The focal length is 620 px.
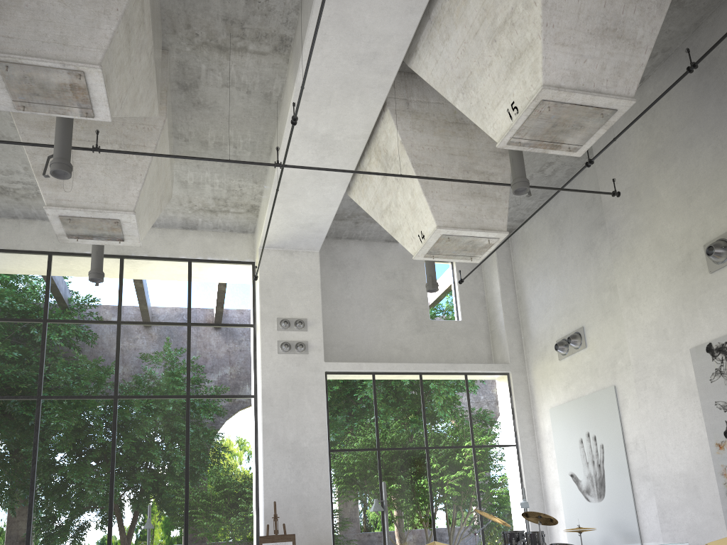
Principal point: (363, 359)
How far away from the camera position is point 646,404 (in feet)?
34.5

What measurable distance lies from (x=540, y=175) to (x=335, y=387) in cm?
2046

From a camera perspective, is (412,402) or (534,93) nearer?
(534,93)

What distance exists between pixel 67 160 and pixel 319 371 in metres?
7.63

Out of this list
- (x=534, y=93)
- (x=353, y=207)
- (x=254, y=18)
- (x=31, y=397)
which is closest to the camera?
(x=534, y=93)

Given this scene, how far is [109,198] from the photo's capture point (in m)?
8.47

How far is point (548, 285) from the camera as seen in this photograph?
14290 mm

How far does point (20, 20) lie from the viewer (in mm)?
5687

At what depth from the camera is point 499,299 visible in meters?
15.6

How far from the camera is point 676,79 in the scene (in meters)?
9.93

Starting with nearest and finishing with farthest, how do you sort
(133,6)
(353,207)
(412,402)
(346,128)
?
1. (133,6)
2. (346,128)
3. (353,207)
4. (412,402)

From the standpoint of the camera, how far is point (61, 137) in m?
7.05

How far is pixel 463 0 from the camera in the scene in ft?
24.6

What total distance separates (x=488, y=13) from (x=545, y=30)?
3.22 feet

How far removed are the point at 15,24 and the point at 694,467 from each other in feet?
33.4

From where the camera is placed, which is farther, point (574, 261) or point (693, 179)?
point (574, 261)

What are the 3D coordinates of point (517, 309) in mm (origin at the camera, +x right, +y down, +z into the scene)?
(3857, -1253, 15575)

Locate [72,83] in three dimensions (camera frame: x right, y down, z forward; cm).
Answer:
(-275, -260, 588)

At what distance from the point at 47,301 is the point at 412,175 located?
8.78 metres

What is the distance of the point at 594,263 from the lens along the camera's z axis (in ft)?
41.5

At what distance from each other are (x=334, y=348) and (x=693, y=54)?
9.00m

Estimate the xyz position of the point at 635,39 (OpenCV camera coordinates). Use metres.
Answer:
(2.94, -3.47, 6.75)

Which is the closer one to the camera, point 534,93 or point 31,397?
point 534,93
